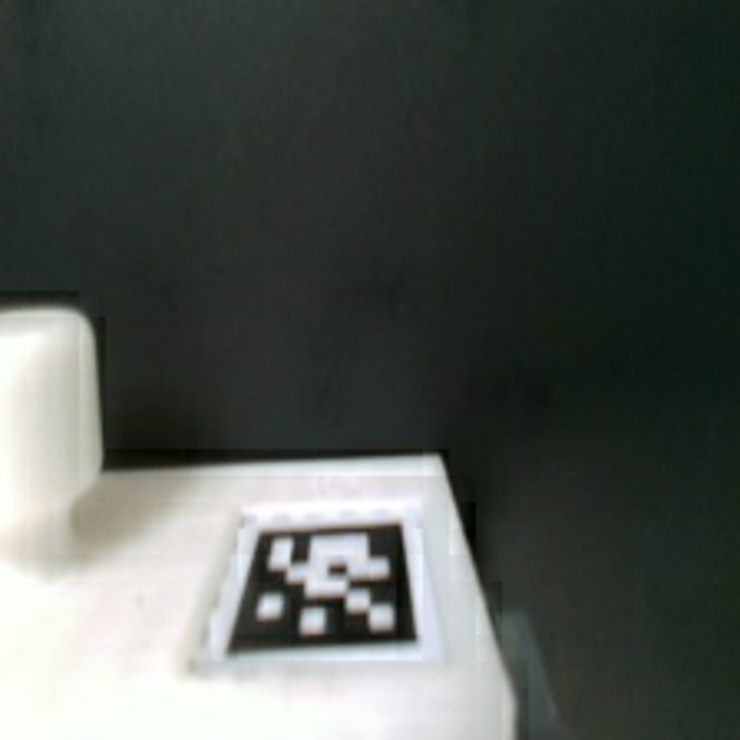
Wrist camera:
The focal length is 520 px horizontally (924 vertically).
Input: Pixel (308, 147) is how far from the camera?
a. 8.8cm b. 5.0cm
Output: a.
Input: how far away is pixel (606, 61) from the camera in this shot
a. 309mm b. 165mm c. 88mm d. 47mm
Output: c.
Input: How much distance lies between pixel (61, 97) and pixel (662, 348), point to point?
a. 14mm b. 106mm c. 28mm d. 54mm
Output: b.
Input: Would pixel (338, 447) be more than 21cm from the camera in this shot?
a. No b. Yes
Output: a.
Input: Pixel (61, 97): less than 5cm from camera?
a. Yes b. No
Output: b.
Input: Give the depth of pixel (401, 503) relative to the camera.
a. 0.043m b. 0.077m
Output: b.
